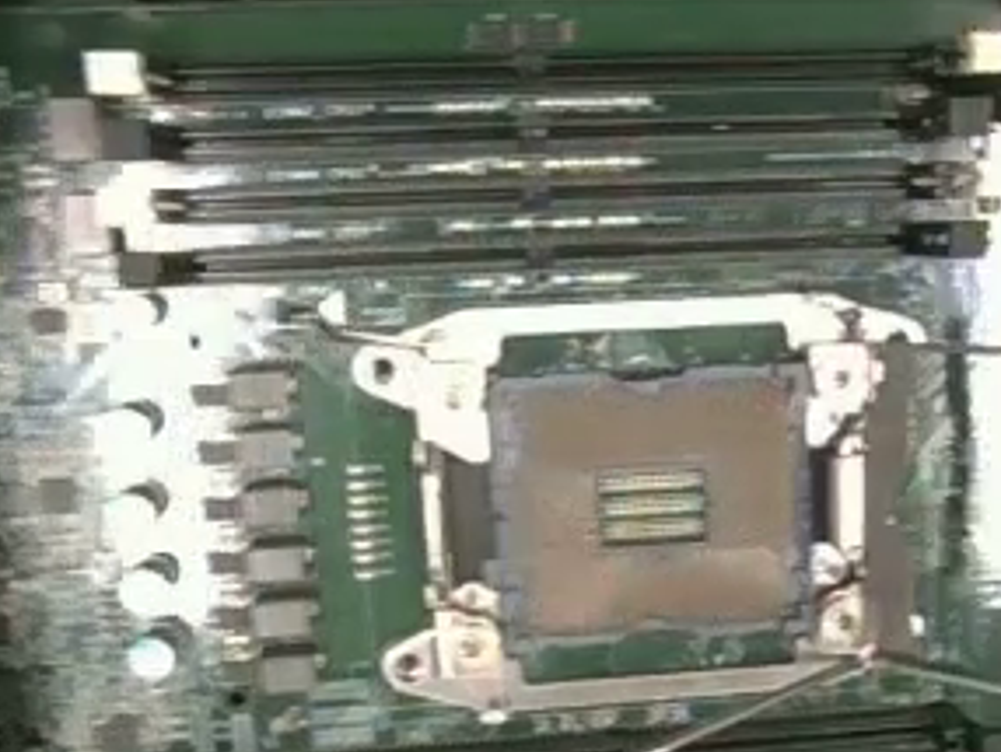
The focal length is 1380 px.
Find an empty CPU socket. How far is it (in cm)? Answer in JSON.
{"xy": [645, 494], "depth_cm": 25.4}
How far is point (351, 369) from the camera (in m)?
0.244
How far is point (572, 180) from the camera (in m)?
0.242
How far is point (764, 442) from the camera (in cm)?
25.5
